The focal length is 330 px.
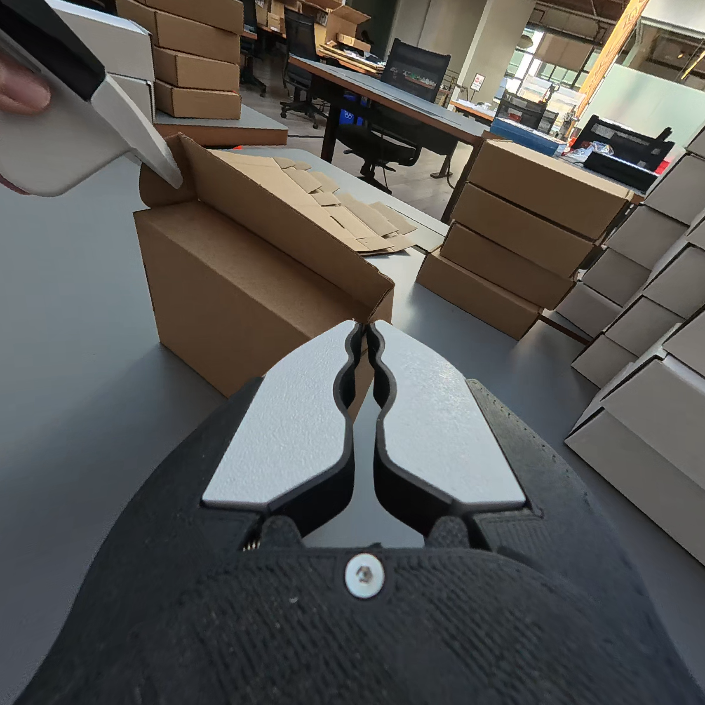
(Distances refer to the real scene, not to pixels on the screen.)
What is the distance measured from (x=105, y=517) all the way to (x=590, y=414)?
0.345 m

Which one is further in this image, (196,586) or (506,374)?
(506,374)

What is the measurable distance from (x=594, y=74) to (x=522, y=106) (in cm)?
254.4

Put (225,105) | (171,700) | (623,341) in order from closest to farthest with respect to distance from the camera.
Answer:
(171,700) < (623,341) < (225,105)

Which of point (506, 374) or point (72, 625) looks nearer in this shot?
point (72, 625)

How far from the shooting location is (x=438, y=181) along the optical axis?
3.934 m

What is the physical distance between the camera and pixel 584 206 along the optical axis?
1.018 ft

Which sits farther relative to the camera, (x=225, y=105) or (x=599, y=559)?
(x=225, y=105)

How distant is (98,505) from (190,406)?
0.227ft

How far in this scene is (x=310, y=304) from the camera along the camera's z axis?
167mm

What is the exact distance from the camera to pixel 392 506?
7.5cm

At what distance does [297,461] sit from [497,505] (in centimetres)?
4.1

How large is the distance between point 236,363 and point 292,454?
140 millimetres

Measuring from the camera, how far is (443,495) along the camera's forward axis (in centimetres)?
6.5

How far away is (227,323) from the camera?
0.185 meters

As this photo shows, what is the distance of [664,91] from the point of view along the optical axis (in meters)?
4.646

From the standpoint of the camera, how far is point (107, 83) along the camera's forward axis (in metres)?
0.138

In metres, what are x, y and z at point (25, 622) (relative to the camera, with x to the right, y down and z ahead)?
(-0.130, 0.107, 0.140)

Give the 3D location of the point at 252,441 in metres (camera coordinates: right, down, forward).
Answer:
(-0.023, 0.020, 0.078)

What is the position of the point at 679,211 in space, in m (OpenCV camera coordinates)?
(0.354, -0.152, 0.342)

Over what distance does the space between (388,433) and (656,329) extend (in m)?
0.369

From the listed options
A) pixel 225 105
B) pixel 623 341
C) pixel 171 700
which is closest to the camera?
pixel 171 700

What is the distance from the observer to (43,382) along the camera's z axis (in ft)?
0.695
